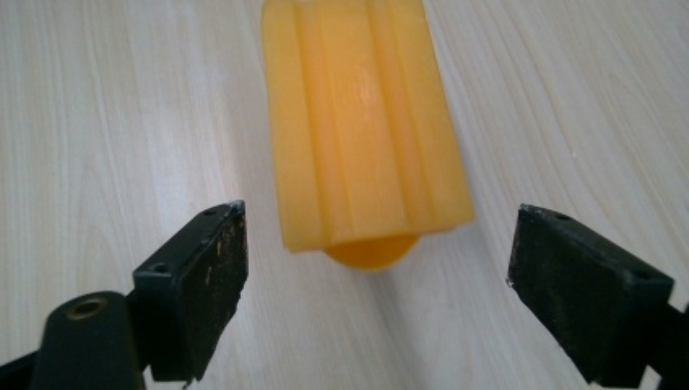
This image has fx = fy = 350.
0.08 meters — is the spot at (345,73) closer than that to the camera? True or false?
False.
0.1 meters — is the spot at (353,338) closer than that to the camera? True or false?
False.
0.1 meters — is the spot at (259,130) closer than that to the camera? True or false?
False.
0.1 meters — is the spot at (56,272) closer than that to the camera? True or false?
False.
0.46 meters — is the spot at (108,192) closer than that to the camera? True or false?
True.
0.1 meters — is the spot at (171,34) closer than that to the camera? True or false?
False.
